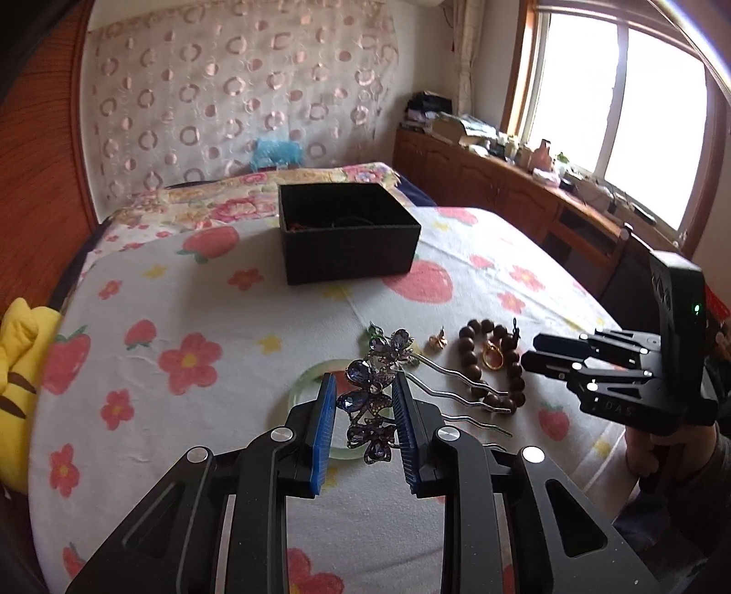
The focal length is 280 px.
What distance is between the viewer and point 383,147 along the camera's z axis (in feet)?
6.670

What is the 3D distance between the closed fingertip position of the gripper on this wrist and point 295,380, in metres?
0.074

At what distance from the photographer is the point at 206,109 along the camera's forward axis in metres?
1.296

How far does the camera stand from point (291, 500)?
0.126 m

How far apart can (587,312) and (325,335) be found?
0.339 metres

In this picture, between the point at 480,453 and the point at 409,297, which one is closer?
the point at 480,453

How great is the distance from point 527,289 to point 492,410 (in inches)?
7.60

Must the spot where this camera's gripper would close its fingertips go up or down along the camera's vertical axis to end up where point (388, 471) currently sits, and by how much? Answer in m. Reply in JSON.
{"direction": "down", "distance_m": 0.060}

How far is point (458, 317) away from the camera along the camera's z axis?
25.3 cm

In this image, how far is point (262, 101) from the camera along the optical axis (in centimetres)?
144.9

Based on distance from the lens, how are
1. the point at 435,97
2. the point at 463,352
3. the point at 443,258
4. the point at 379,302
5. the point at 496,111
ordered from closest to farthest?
the point at 463,352
the point at 379,302
the point at 443,258
the point at 496,111
the point at 435,97

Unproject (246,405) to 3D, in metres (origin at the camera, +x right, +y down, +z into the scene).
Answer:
(-0.078, 0.062, 0.165)

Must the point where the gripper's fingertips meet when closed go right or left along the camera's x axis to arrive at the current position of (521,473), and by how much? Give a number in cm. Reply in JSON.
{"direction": "right", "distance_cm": 4.0}

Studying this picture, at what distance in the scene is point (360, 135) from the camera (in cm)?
187.5

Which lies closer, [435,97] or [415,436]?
[415,436]

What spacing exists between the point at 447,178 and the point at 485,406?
1812 millimetres

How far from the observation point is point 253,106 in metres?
1.449

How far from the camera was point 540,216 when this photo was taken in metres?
1.141

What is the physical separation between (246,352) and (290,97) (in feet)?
6.807

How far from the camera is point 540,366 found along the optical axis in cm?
18.5

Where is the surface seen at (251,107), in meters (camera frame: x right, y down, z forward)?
(-0.788, -1.404, 1.448)

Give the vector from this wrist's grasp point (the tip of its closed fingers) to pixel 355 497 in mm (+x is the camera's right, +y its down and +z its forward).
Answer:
(-5, 70, 2)

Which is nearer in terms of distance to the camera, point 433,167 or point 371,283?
point 371,283

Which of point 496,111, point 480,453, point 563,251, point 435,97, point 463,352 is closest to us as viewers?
point 480,453

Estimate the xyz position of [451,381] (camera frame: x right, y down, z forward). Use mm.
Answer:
(64, 53, 199)

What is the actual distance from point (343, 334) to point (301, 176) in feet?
4.171

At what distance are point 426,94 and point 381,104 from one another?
361mm
